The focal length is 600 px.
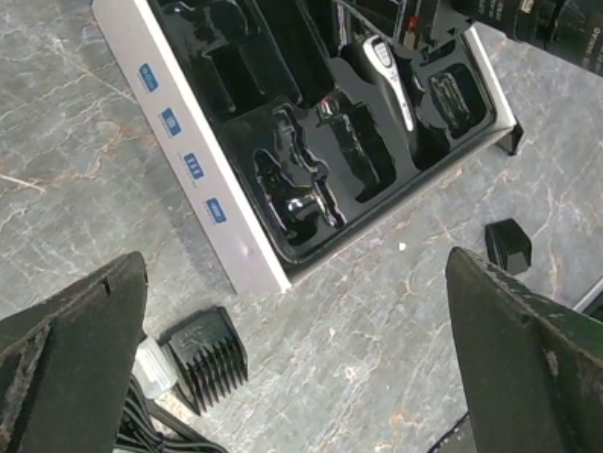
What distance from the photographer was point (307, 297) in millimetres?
429

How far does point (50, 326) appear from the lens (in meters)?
0.10

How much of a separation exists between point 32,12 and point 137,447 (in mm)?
257

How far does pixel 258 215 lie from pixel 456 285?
21.6cm

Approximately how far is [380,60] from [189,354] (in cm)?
24.4

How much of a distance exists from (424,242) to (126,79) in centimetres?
27.2

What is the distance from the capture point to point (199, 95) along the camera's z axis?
0.33 m

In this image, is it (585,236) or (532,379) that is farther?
(585,236)

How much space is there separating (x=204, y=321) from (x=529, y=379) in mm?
294

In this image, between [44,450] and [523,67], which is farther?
[523,67]

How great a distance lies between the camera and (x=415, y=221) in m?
0.50

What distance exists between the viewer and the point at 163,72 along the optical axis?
32.8 centimetres

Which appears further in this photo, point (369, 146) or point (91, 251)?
point (369, 146)

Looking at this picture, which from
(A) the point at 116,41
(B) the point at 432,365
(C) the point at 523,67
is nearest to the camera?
(A) the point at 116,41

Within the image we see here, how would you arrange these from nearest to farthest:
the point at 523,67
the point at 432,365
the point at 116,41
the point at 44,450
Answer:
the point at 44,450 < the point at 116,41 < the point at 432,365 < the point at 523,67

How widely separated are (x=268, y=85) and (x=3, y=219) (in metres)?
0.18

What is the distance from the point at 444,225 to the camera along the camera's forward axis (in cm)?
51.8

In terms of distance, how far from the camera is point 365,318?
17.93 inches

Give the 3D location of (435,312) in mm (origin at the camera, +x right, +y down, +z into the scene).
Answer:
(110, 70, 498)

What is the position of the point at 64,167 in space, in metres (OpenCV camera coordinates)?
(-0.137, -0.034, 0.343)

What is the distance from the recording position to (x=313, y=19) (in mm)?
399

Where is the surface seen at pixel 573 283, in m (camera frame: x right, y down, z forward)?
(0.280, 0.058, 0.616)

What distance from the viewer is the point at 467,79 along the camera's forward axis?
0.48 meters
